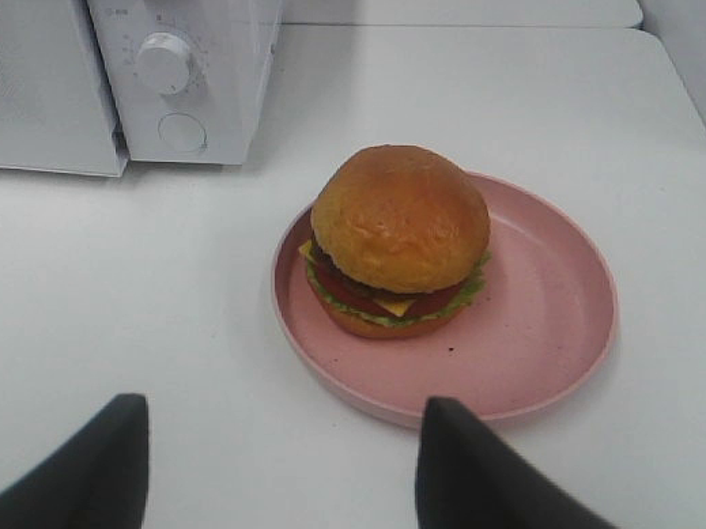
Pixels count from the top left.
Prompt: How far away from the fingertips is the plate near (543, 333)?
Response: 12.7 in

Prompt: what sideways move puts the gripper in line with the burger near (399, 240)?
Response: right: 2.4 in

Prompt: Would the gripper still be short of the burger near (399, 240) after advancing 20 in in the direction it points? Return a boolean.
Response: false

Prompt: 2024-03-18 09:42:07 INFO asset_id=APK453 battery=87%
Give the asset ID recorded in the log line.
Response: APK453

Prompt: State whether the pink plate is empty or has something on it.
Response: The pink plate has food on it.

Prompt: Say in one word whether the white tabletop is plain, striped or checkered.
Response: Plain

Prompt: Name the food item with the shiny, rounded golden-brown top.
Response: A burger

